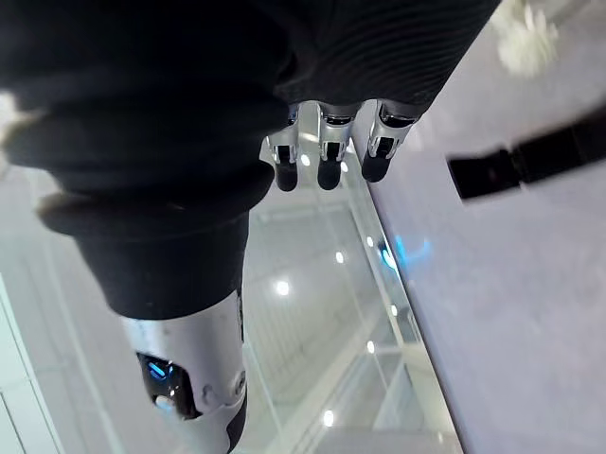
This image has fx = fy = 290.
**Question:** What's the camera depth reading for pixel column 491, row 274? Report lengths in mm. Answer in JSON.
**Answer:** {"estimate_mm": 319}

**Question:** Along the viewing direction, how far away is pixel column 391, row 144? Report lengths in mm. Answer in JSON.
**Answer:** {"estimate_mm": 149}

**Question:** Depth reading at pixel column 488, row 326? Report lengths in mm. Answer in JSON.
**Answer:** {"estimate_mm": 328}

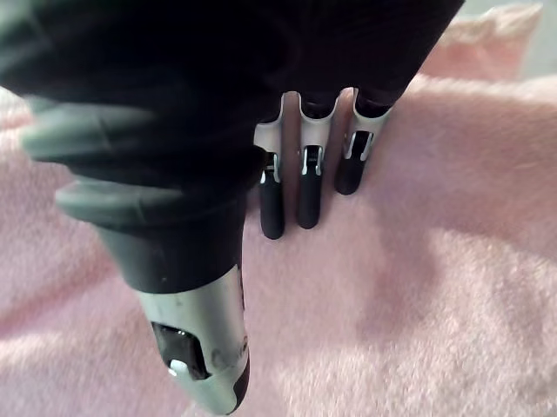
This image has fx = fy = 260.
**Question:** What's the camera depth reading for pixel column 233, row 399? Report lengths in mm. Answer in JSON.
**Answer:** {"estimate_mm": 77}

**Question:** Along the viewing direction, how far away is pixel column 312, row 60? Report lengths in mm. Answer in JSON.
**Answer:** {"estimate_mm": 62}

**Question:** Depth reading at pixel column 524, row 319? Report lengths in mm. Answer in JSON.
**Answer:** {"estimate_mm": 132}

